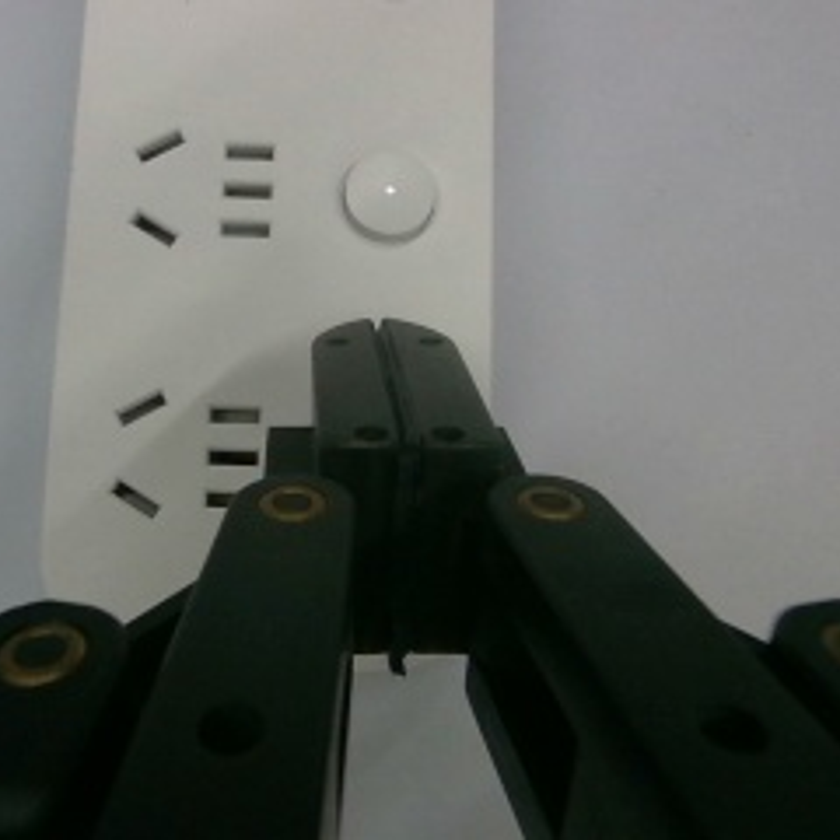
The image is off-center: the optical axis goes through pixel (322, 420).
(1) Suppose the camera sits at the origin with axes x right, y up, z backward. Where, in centimeters, is the strip?
Solution: (-0.7, 2.5, -12.3)
(2) What is the position of the round button expressed in the camera frame? Axes: x right, y up, z backward. Answer in centimeters.
Solution: (1.1, 3.7, -12.3)
